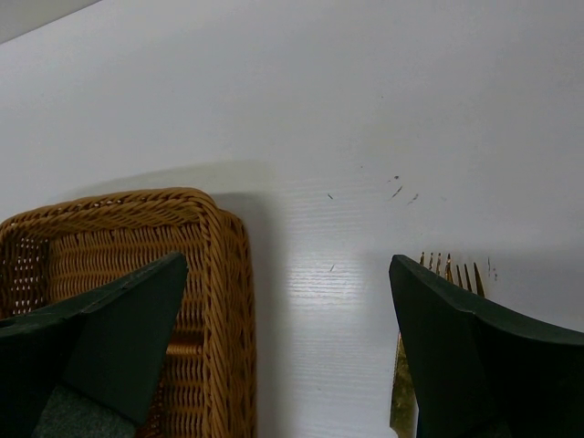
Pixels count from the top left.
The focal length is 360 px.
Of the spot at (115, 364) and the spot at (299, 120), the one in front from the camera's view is the spot at (115, 364).
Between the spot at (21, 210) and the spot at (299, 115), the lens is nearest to the spot at (299, 115).
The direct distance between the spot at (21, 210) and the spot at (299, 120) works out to 394 millimetres.
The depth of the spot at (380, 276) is 280 millimetres.
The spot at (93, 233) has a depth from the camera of 391 millimetres.
